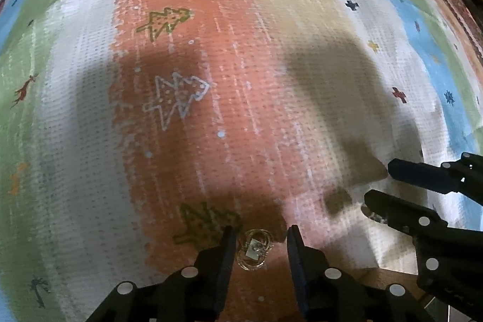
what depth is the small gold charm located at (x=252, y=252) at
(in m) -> roughly 0.123 m
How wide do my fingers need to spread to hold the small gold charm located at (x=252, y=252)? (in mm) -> roughly 16 mm
